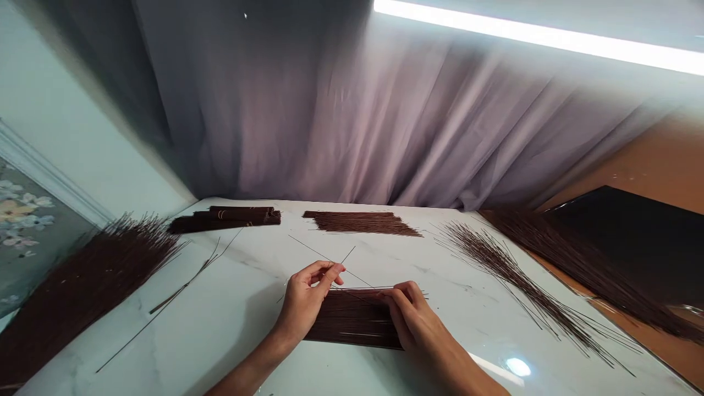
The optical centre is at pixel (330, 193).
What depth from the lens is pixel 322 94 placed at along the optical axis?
39.5 cm

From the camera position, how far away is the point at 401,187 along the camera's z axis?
62.4 cm

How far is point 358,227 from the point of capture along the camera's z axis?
1.699 feet

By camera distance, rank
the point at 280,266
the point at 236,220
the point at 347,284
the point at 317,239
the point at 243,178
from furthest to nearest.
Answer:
1. the point at 243,178
2. the point at 236,220
3. the point at 317,239
4. the point at 280,266
5. the point at 347,284

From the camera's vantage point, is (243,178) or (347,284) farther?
(243,178)

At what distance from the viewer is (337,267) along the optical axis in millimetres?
285

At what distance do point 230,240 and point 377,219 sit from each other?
43.5 cm

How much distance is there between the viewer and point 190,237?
469 millimetres

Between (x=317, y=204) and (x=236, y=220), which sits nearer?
(x=236, y=220)

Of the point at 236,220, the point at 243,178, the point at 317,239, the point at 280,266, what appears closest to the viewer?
the point at 280,266

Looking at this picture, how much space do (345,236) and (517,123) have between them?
21.26 inches

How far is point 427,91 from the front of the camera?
380 millimetres

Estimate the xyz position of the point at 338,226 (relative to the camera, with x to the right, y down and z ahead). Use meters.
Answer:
(0.023, 0.131, 0.520)

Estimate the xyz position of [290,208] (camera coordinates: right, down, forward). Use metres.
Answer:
(-0.144, 0.067, 0.617)

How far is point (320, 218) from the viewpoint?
560mm

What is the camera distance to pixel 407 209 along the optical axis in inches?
24.22

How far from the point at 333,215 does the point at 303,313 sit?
36.9 centimetres

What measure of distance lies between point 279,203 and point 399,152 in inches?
18.44

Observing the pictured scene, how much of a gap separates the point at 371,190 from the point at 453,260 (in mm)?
336

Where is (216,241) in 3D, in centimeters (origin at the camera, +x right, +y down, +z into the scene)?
(-30.5, 16.5, 45.6)

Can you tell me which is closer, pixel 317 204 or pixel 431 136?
pixel 431 136

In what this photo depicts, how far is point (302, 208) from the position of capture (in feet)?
2.024

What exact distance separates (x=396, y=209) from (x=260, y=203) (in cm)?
50.4
